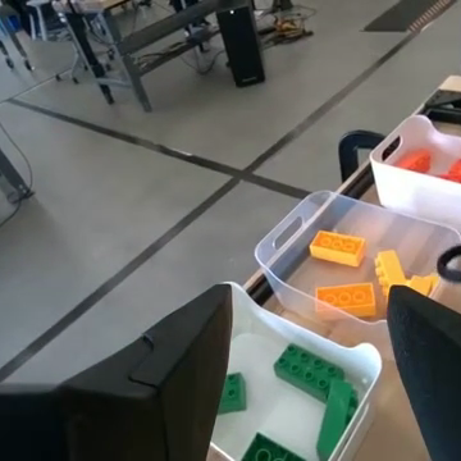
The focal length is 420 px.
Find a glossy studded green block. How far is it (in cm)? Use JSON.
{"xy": [232, 401], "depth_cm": 40.9}
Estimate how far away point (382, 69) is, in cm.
309.8
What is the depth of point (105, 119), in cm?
347.6
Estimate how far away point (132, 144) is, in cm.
302.0
